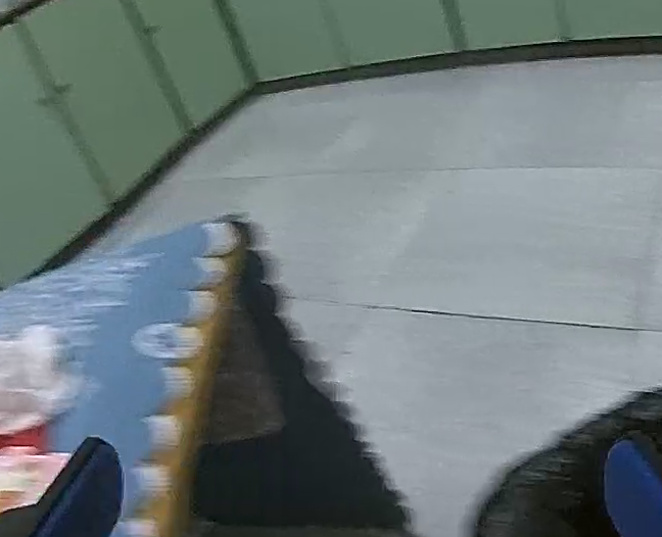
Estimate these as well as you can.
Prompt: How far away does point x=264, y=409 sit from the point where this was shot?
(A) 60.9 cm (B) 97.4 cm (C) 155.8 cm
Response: A

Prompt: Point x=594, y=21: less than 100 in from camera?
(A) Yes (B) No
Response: A

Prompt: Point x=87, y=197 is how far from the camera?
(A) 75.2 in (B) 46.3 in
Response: A

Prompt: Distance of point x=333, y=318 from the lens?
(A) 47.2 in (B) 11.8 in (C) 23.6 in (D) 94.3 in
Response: A

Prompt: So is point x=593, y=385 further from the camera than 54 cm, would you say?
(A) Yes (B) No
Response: A

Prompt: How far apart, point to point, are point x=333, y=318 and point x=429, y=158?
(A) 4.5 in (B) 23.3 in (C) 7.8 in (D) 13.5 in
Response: B

